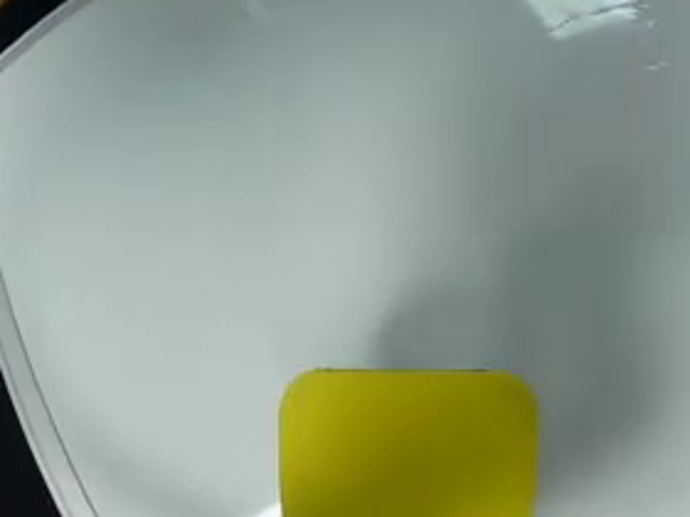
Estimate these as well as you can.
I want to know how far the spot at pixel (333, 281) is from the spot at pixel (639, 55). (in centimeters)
15.7 cm
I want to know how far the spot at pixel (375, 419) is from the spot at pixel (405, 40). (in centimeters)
16.0 cm
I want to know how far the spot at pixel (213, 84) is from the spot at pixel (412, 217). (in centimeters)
10.0 cm
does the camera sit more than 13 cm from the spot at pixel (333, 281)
yes
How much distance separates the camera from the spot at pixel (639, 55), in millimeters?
182 mm
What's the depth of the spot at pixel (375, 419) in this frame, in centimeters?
8.5 cm
